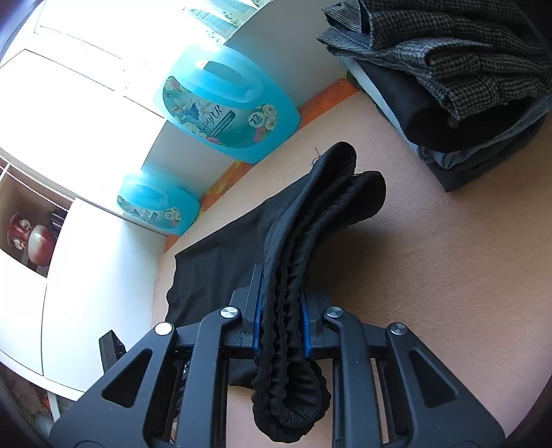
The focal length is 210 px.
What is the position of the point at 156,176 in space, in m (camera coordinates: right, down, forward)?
(-0.294, -0.102, 0.453)

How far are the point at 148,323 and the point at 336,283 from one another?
0.649m

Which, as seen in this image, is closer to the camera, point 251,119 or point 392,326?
point 392,326

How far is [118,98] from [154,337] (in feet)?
4.100

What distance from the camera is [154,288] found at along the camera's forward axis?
1.980ft

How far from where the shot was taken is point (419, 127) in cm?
9.1

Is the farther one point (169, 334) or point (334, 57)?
point (334, 57)

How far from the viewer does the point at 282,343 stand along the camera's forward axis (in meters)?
0.072

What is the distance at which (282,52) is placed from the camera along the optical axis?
25.6 centimetres

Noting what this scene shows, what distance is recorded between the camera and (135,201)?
440 mm

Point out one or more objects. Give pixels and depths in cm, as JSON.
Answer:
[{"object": "bunched elastic waistband", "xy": [311, 213], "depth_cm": 10.7}, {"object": "pants", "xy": [214, 262], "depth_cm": 33.3}]

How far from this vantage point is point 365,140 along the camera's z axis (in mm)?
208

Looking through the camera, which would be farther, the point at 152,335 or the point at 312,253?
the point at 312,253

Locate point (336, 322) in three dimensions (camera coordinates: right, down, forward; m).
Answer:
(0.022, 0.040, 0.072)

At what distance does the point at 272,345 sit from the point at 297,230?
0.181ft

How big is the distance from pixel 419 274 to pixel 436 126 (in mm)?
100

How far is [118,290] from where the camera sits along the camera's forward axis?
504 millimetres

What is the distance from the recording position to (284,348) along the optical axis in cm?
7.0
